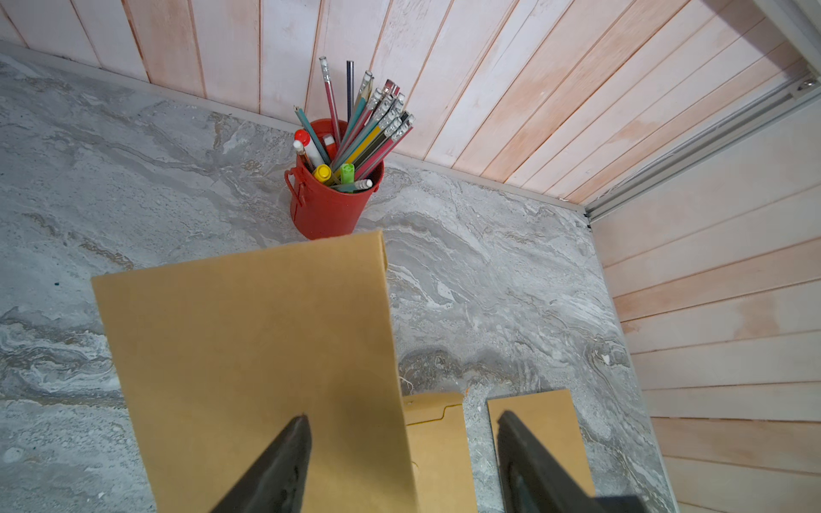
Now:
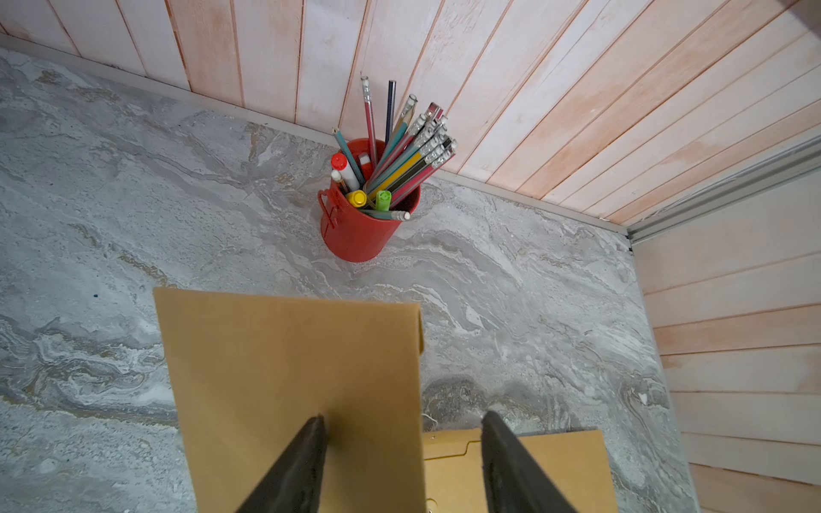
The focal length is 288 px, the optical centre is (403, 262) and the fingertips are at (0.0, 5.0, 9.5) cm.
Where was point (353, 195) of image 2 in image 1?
[318, 169]
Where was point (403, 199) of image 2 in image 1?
[368, 175]
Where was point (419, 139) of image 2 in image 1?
[377, 113]
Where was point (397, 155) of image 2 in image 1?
[358, 131]
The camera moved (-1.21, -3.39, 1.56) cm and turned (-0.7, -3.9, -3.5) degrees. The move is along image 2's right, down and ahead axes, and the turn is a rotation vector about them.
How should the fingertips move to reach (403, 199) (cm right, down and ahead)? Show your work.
Same point in image 1: (368, 175)
Lens distortion: small, but non-square pixels can throw off triangulation
Depth by eye: about 32.4 cm
Right of the camera: about 0.0 cm
Down from the camera: about -6.6 cm
Offset = (right, down, depth) - fingertips = (0.0, -6.6, 32.4) - (0.0, 5.0, 9.5) = (0.0, -11.6, 22.9) cm
Between the fingers? no
